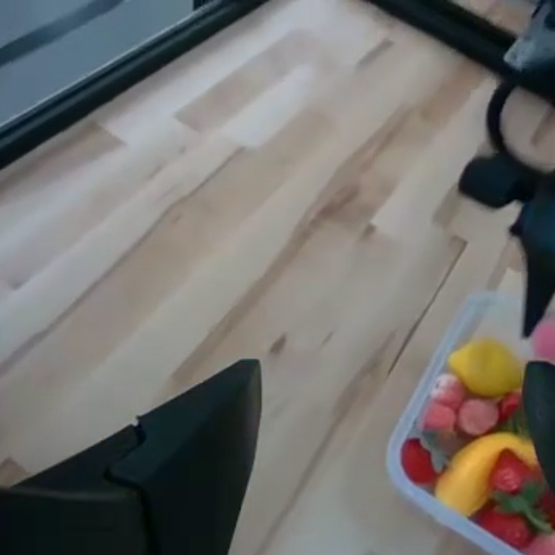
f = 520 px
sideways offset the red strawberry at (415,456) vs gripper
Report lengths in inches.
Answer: Right 1.4 in
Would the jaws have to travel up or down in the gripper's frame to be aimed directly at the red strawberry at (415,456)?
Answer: Down
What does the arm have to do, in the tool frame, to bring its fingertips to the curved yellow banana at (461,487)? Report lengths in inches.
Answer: Right 2.6 in, down 7.2 in, forward 7.2 in
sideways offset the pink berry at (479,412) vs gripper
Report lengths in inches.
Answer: Right 3.4 in
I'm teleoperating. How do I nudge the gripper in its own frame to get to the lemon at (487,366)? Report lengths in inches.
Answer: Right 3.7 in, down 5.1 in, forward 9.9 in
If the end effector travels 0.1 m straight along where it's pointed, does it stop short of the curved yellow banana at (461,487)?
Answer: Yes
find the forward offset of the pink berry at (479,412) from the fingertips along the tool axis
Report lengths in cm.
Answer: Around 22.9 cm
